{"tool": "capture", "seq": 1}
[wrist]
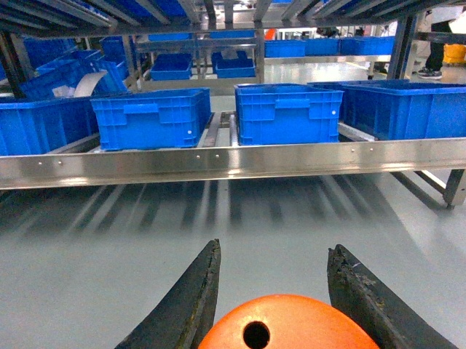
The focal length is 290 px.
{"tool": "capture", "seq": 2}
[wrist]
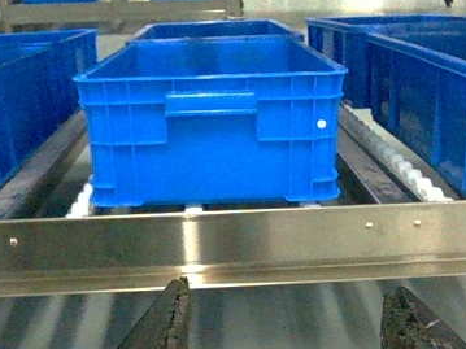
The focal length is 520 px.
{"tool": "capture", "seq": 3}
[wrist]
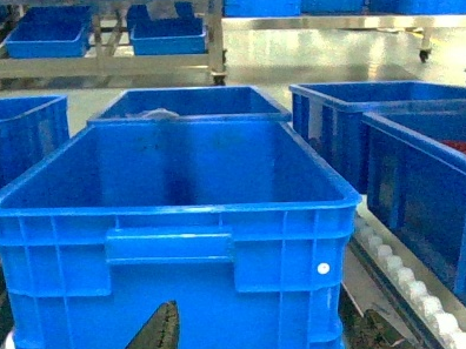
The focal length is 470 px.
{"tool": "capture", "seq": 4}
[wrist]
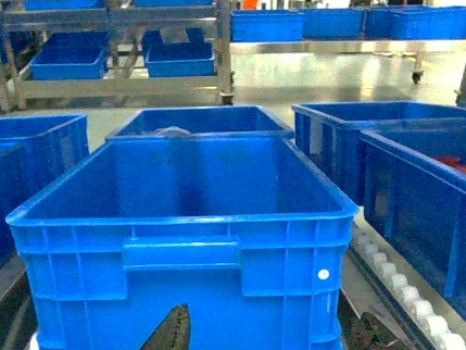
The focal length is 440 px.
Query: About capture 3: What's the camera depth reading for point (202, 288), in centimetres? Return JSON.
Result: {"result_cm": 40.6}
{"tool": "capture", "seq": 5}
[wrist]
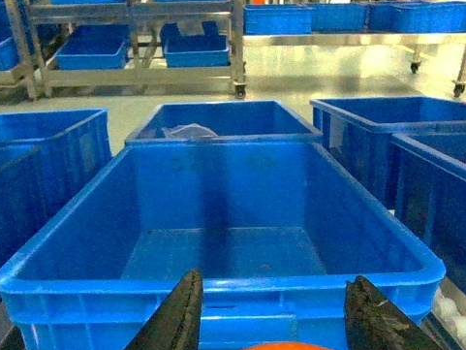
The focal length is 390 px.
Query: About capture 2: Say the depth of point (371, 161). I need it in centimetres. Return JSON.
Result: {"result_cm": 74.5}
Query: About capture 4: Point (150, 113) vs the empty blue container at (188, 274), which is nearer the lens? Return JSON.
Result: {"result": "empty blue container at (188, 274)"}
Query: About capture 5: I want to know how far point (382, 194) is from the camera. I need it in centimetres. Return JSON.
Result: {"result_cm": 73.0}
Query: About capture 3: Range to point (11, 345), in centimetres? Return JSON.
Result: {"result_cm": 47.1}
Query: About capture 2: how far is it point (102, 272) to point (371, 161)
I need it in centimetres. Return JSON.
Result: {"result_cm": 39.8}
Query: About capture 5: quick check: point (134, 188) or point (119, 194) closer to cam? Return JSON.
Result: {"result": "point (119, 194)"}
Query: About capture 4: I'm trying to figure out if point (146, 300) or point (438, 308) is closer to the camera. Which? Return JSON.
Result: {"result": "point (146, 300)"}
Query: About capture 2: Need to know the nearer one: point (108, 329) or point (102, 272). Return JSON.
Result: {"result": "point (102, 272)"}
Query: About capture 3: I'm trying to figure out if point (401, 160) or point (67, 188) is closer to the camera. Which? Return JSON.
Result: {"result": "point (67, 188)"}
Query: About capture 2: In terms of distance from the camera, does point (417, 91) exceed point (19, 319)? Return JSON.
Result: {"result": false}
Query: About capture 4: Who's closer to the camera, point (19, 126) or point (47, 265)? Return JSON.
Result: {"result": "point (47, 265)"}
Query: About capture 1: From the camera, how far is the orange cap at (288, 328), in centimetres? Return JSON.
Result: {"result_cm": 6.3}
